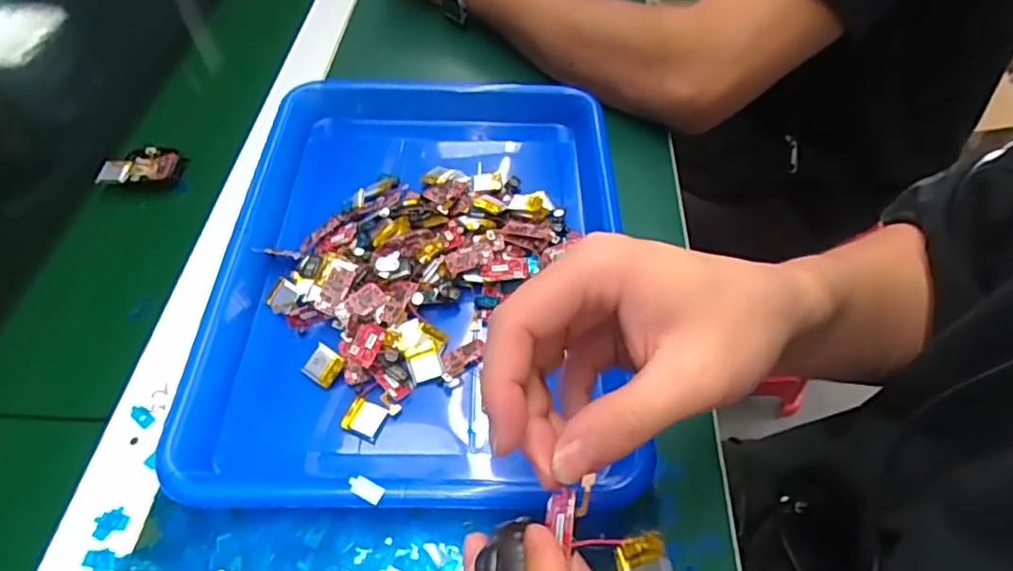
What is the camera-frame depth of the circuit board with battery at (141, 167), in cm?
44.9
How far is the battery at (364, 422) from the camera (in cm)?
33.1
